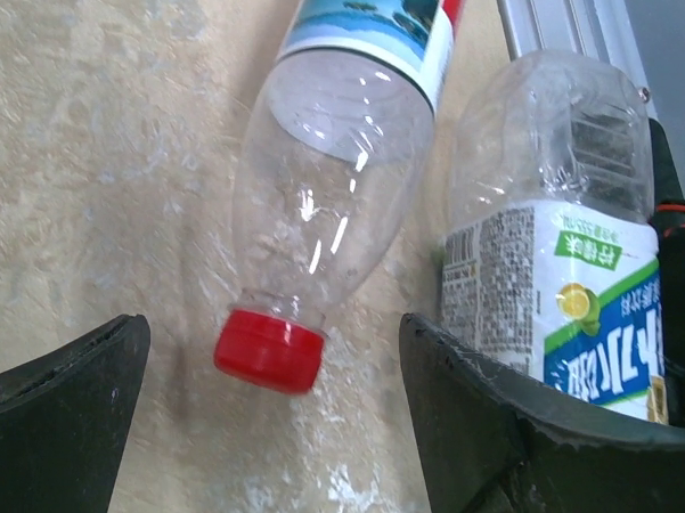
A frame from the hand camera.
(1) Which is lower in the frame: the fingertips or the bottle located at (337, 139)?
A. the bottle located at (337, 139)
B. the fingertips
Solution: B. the fingertips
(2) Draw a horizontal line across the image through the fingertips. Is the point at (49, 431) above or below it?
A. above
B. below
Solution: B. below
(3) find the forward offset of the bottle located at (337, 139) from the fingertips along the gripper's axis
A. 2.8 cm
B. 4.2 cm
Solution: B. 4.2 cm
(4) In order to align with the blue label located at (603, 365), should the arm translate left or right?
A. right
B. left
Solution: A. right
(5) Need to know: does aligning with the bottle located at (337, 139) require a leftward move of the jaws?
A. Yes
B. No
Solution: B. No
